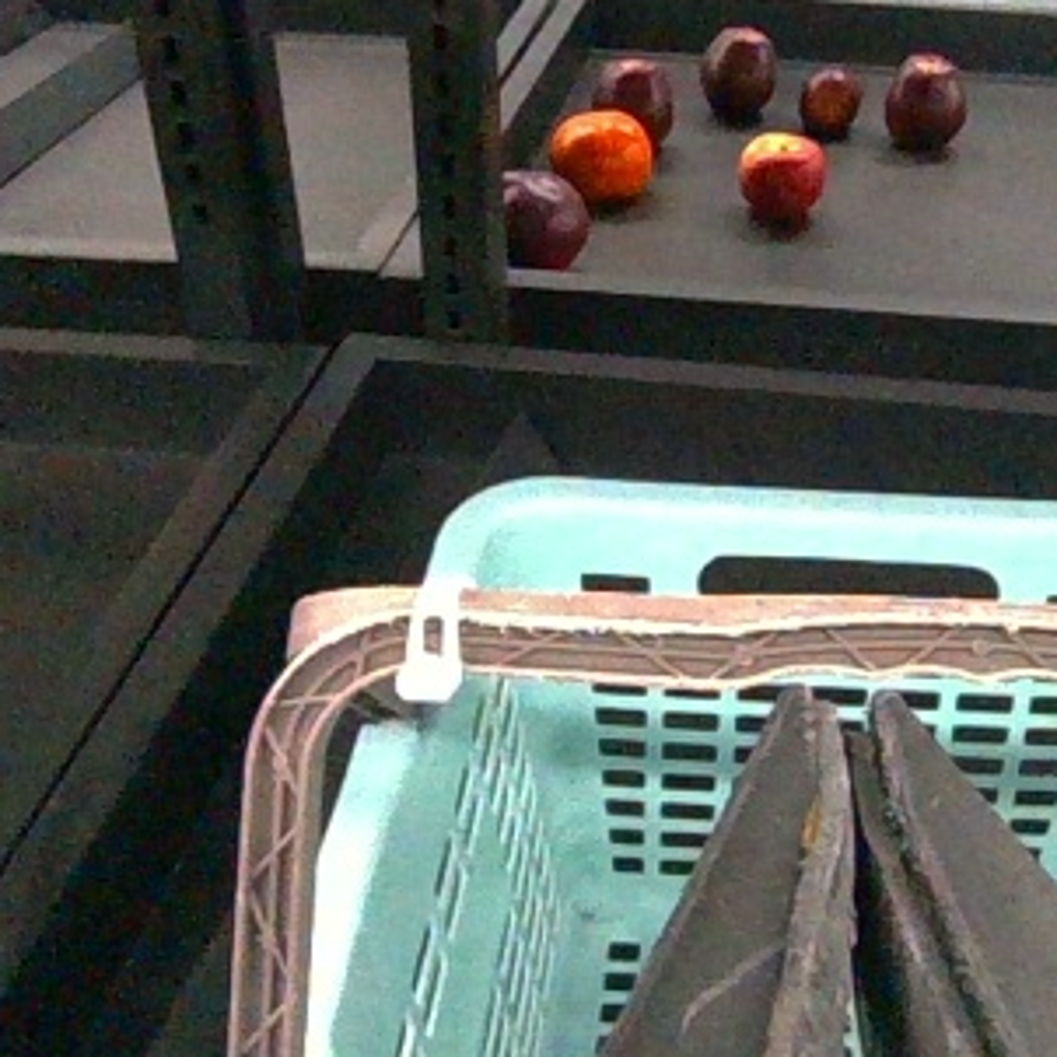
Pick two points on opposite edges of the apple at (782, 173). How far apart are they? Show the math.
Physical size ≈ 8.0 cm
Edge pixels: (782, 134), (782, 229)
Size in pixels = 229 − 134 = 95 px
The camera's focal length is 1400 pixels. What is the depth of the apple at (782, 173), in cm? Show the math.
Depth = focal length × physical size ÷ size in pixels = 1400 × 8.0 ÷ 95 = 117.9 cm
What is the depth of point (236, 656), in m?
0.64
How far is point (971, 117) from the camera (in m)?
1.44
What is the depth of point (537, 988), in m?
0.50
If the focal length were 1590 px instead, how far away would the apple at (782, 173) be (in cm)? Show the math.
Depth = focal length × physical size ÷ size in pixels = 1590 × 8.0 ÷ 95 = 133.9 cm
